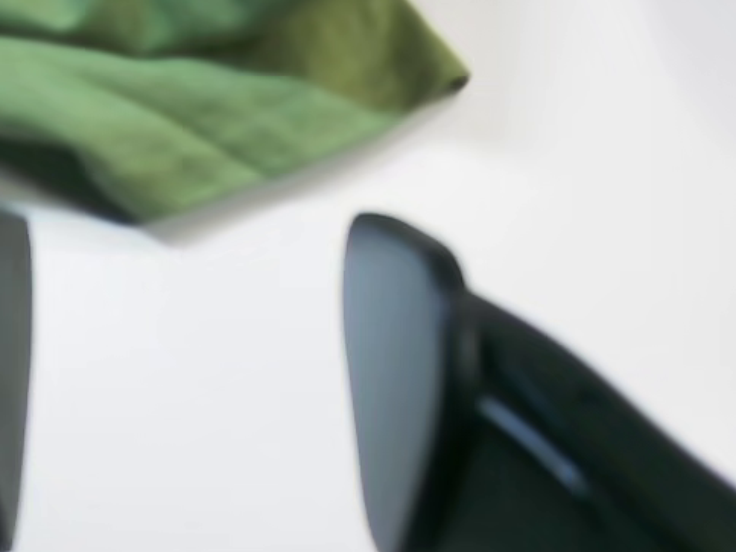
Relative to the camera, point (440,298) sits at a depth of 8.9 centimeters.
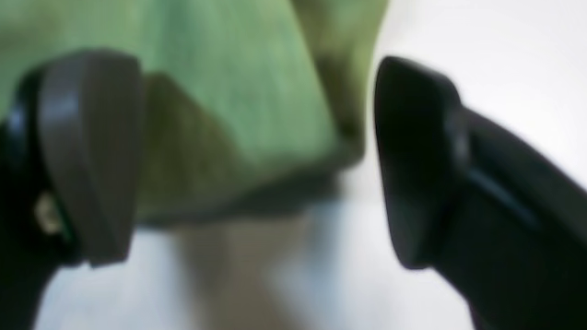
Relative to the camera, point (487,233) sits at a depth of 7.6 centimeters.
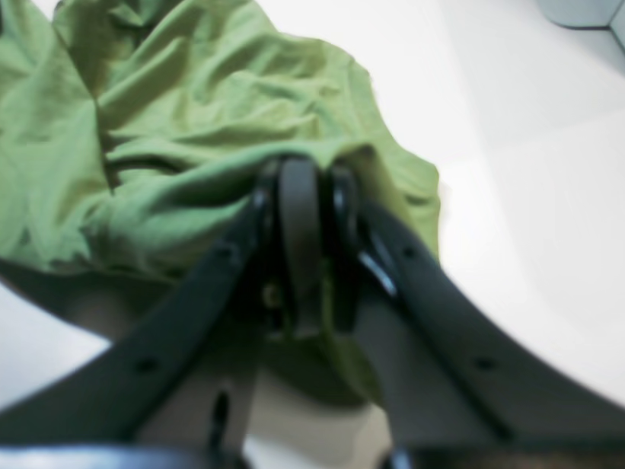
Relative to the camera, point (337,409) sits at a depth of 23.2 centimeters.
